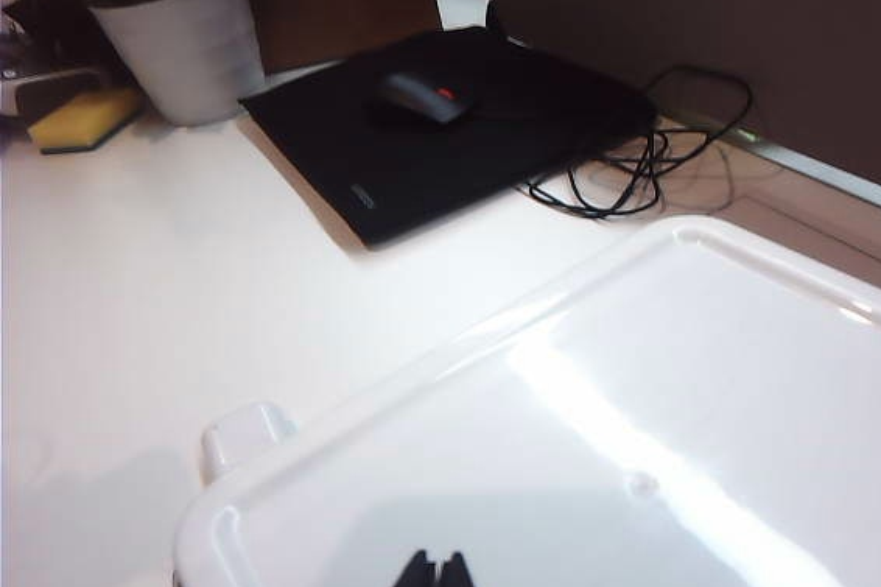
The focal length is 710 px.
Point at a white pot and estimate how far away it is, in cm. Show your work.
Location: (189, 44)
Endpoints: (132, 69), (256, 38)
Span in the image = √((256 − 132)² + (69 − 38)²) = 128 px
Actual span ≈ 13.0 cm
Depth = focal length × actual span ÷ span in the image = 710 × 13.0 ÷ 128 = 72.1 cm
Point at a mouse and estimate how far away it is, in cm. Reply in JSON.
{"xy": [433, 98], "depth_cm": 61.2}
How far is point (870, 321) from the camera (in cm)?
17.1
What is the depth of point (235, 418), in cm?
37.7
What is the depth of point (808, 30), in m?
0.433
